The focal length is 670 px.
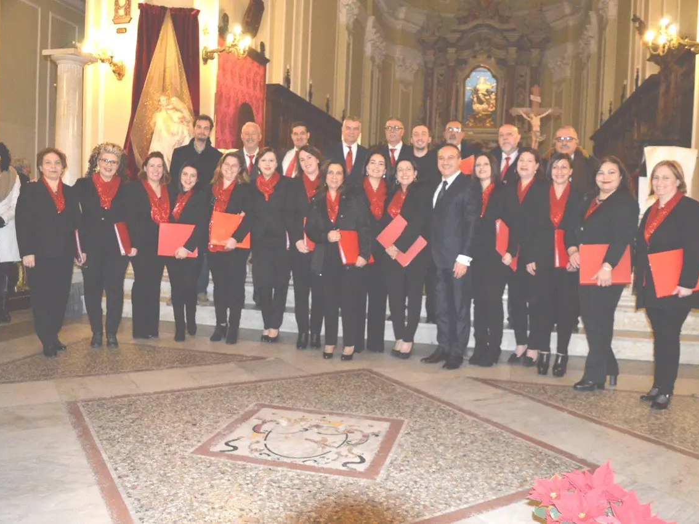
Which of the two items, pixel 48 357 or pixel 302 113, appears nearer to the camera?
pixel 48 357

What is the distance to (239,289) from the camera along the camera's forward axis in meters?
5.49

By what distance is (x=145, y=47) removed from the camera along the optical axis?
8368 mm

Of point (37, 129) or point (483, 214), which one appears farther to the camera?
point (37, 129)

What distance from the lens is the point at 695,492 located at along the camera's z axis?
8.96 feet

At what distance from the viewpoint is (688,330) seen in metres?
5.87

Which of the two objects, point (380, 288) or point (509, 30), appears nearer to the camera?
point (380, 288)

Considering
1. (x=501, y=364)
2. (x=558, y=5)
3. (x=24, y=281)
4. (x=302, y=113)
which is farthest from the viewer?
(x=558, y=5)

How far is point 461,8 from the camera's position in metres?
17.8

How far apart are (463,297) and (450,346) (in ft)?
1.24

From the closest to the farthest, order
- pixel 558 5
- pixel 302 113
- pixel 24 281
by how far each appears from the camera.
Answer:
pixel 24 281 < pixel 302 113 < pixel 558 5

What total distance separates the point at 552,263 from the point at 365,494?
2.65 meters

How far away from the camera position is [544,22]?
17.7 meters

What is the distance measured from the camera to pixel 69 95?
26.5ft

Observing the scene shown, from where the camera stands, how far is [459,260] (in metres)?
4.86

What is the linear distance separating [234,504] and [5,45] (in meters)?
10.5

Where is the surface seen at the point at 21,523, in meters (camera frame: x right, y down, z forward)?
(-1.13, 0.90, 2.30)

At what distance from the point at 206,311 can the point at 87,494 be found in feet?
12.5

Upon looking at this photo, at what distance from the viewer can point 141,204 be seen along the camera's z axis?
17.4ft

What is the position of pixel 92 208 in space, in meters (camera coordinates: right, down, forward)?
(-1.94, -0.40, 5.05)

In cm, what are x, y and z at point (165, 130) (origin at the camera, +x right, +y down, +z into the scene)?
(-213, -153, 778)

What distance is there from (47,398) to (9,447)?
80cm

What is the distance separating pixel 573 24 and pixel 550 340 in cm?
1442
